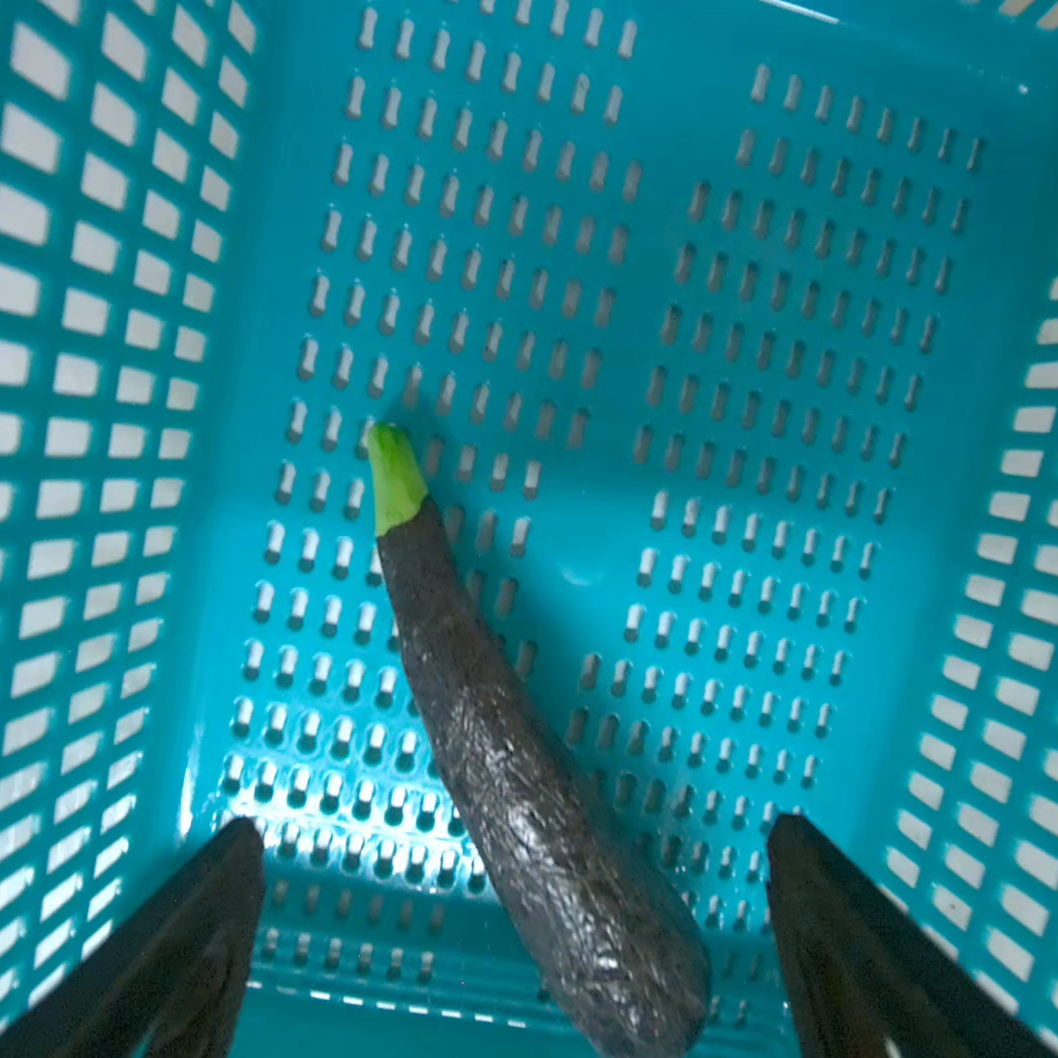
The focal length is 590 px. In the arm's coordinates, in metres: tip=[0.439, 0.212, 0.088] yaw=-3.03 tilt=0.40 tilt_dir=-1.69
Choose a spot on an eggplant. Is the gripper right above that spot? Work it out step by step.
Eggplant: at (472, 725)
Where the gripper would land: (490, 730)
Offset right in the image ≈ -0.005 m
Offset up in the image ≈ 0.001 m
Image right, in the arm's axes = (cos(yaw), sin(yaw)) = (cos(-3.03), sin(-3.03)) = (-0.994, -0.111)
Image up, in the arm's axes = (-sin(yaw), cos(yaw)) = (0.111, -0.994)
Move = offset right * image right + offset up * image up = -0.005 * (-0.994, -0.111) + 0.001 * (0.111, -0.994) = (0.005, 0.000) m
Goal = tip + move = (0.439, 0.212) + (0.005, 0.000) = (0.444, 0.212) m
Distance to move = sqrt(0.005^2 + 0.000^2) = 0.005 m
Lined up (within 0.02 m)? 0.005 < 0.02, so yes
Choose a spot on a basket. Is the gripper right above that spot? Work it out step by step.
Basket: at (747, 368)
Where the gripper would land: (490, 730)
Offset right in the image ≈ 0.072 m
Offset up in the image ≈ 0.082 m
Image right, in the arm's axes = (cos(yaw), sin(yaw)) = (cos(-3.03), sin(-3.03)) = (-0.994, -0.111)
Image up, in the arm's axes = (-sin(yaw), cos(yaw)) = (0.111, -0.994)
Move = offset right * image right + offset up * image up = 0.072 * (-0.994, -0.111) + 0.082 * (0.111, -0.994) = (-0.062, -0.089) m
Goal = tip + move = (0.439, 0.212) + (-0.062, -0.089) = (0.377, 0.123) m
Distance to move = sqrt((-0.062)^2 + (-0.089)^2) = 0.108 m
Lined up (within 0.02 m)? 0.108 >= 0.02, so no
